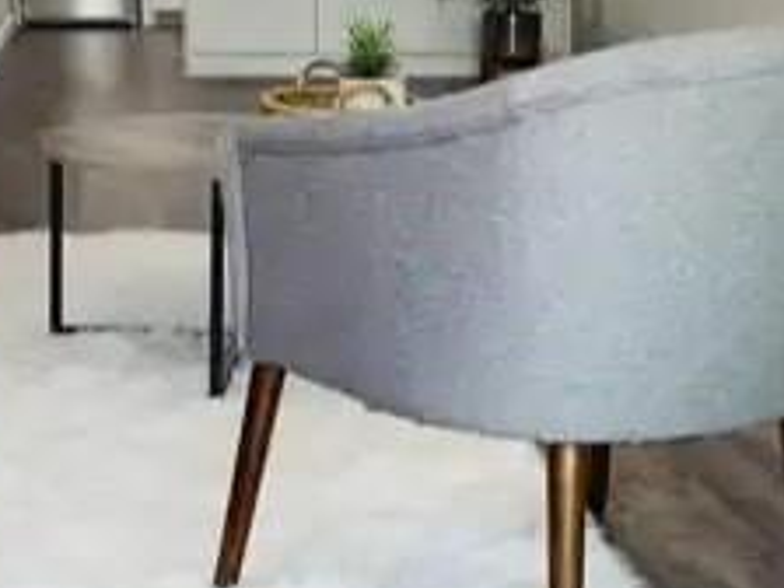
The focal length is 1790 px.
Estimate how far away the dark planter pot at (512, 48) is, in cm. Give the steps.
Opposite edges: (509, 8), (509, 75)
Physical size ≈ 29.5 cm
Size in pixels = 75 − 8 = 67 px
Distance from the camera = focal length × physical size ÷ size in pixels = 1790 × 29.5 ÷ 67 = 788.1 cm
